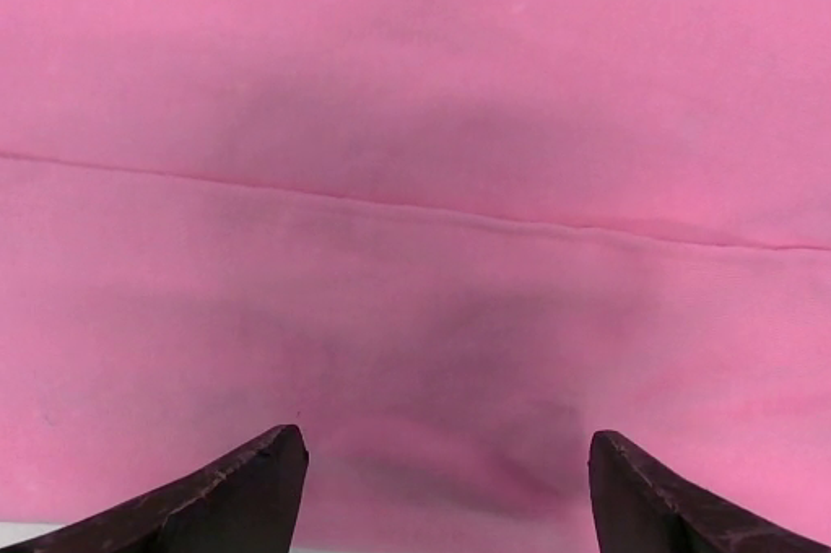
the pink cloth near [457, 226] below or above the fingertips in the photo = above
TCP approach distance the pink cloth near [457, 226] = 4.3 cm
